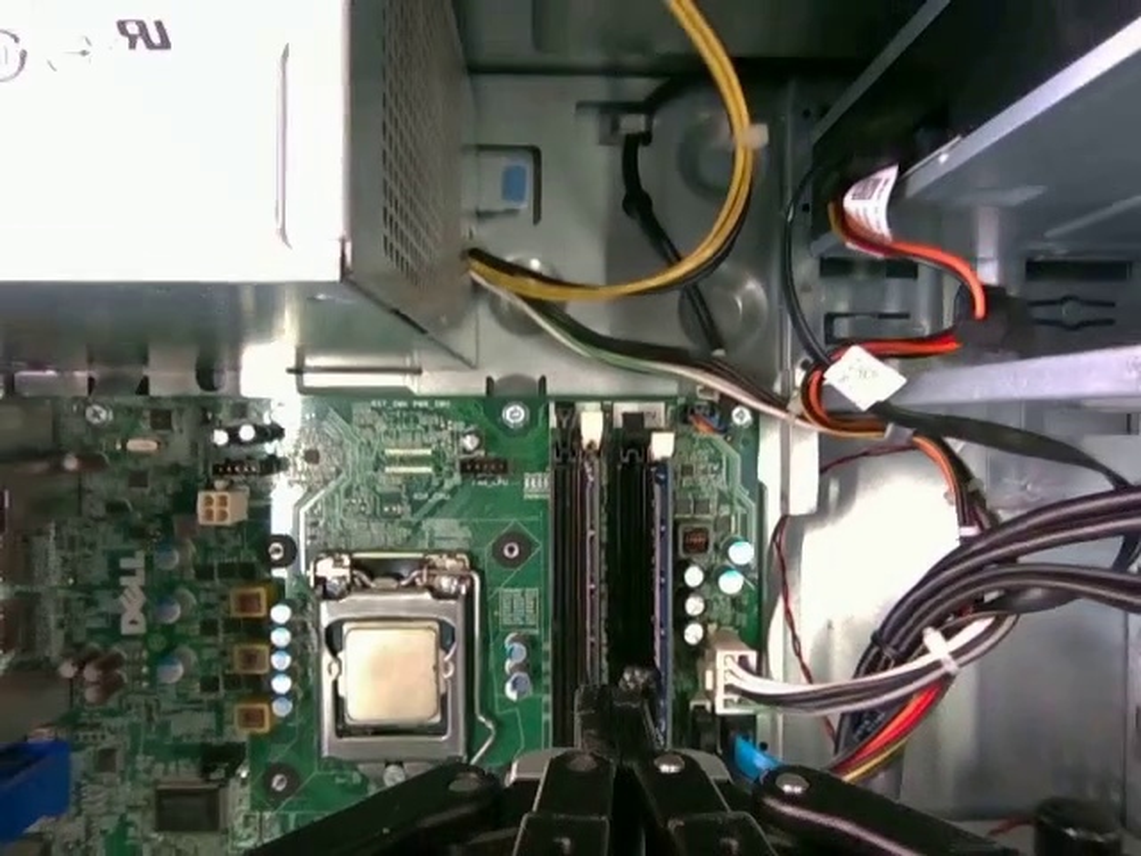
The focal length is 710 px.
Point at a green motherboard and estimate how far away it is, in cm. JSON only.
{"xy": [204, 539], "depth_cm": 22.5}
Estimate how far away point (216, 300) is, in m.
0.099
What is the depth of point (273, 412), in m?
0.226
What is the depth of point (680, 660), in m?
0.224
